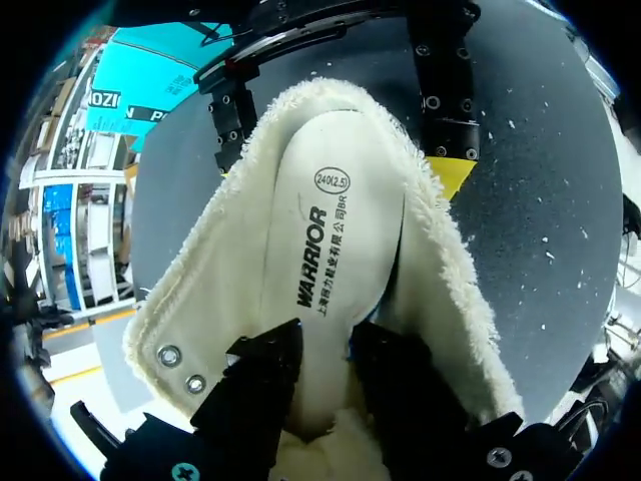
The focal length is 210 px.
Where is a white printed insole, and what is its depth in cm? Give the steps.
Location: (337, 210)
Opposite edges: (265, 265), (388, 282)
Size in pixels = √((388 - 265)² + (282 - 265)²) = 124 px
Physical size ≈ 5.9 cm
Depth = focal length × physical size / size in pixels = 210 × 5.9 / 124 = 10.0 cm
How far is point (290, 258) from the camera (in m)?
0.10
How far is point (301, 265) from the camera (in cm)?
10.0
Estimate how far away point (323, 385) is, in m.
0.10
